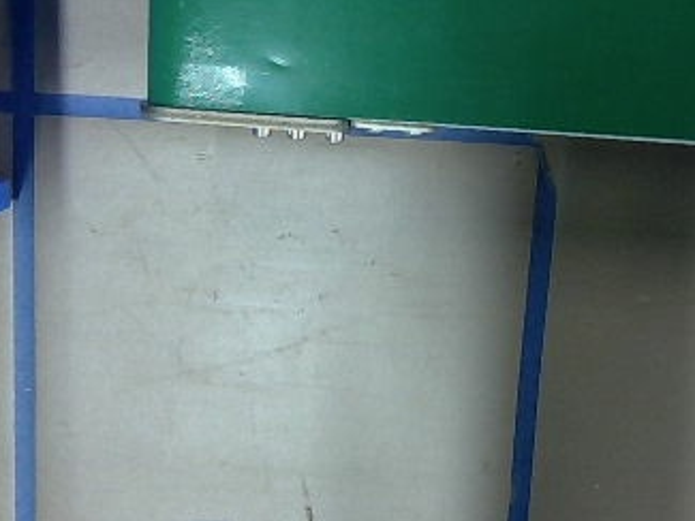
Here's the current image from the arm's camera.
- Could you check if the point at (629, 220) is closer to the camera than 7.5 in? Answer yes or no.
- No
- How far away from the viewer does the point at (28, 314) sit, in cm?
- Approximately 49.3 cm
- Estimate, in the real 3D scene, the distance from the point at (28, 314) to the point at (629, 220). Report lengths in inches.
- Approximately 11.3 in
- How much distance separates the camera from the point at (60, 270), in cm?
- Approximately 48.6 cm
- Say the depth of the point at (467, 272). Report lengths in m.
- Approximately 0.465 m
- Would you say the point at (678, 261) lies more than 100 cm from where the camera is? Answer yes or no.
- No
